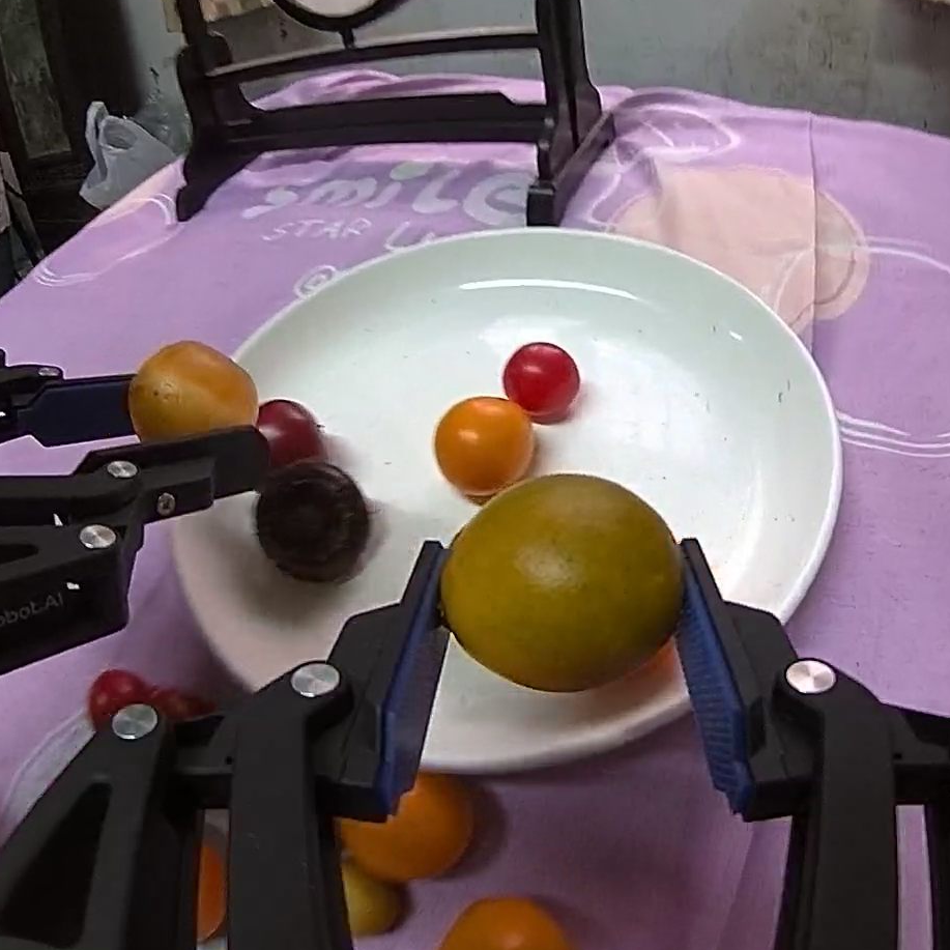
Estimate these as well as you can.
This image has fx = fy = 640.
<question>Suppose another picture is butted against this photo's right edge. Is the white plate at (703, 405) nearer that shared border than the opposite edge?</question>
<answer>Yes.</answer>
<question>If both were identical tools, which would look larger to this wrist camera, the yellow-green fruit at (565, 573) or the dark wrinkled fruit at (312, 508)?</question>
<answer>The yellow-green fruit.</answer>
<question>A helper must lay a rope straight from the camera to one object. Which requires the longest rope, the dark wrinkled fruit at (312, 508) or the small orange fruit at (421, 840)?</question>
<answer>The dark wrinkled fruit.</answer>
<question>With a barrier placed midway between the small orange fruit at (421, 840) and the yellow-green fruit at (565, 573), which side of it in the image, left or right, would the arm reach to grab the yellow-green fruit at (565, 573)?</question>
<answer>Right.</answer>
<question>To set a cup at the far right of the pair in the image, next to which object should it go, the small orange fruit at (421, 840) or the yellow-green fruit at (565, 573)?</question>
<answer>The yellow-green fruit.</answer>
